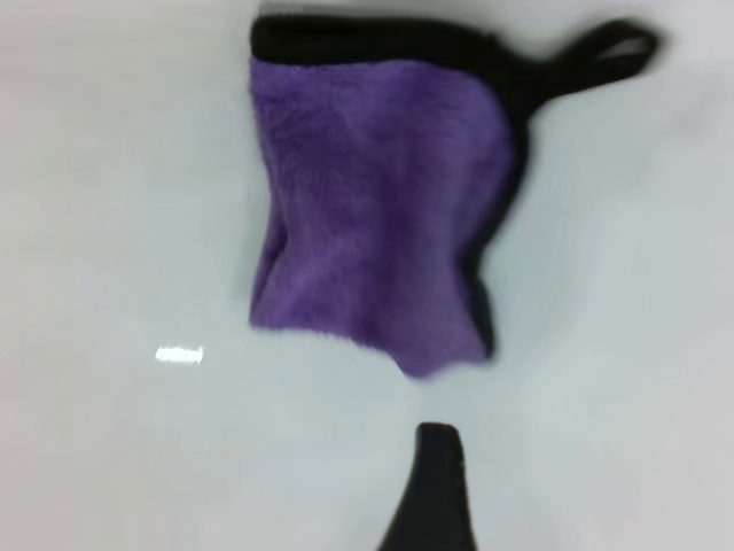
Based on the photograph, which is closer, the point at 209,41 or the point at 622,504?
the point at 209,41

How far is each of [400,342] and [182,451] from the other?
0.115 m

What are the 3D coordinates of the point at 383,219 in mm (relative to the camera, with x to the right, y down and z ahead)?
(8, -23, 257)

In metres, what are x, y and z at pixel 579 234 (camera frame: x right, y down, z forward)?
(0.087, -0.019, 0.279)

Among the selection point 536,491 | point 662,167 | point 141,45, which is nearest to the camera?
point 141,45

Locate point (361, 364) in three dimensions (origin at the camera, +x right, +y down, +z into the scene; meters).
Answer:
(0.000, 0.036, 0.303)

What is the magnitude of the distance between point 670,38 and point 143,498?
11.47 inches

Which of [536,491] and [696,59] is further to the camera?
[536,491]

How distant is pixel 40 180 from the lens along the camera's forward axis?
0.814 feet

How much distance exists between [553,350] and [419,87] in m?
0.135

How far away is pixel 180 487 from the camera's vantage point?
328mm

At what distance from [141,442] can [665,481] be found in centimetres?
25.6

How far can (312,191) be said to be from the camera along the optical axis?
0.805 feet

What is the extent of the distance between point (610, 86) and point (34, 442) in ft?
0.905

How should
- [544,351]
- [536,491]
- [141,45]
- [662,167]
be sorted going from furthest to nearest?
[536,491] → [544,351] → [662,167] → [141,45]

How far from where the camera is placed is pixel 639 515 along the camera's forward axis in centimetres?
36.5

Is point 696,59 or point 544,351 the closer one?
point 696,59

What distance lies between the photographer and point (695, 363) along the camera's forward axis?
319 mm

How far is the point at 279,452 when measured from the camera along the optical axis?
323mm

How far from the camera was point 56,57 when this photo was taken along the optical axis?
22.6cm

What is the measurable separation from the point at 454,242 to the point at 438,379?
2.79 inches

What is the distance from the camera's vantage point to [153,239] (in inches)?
10.39

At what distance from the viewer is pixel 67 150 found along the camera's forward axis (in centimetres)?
24.3
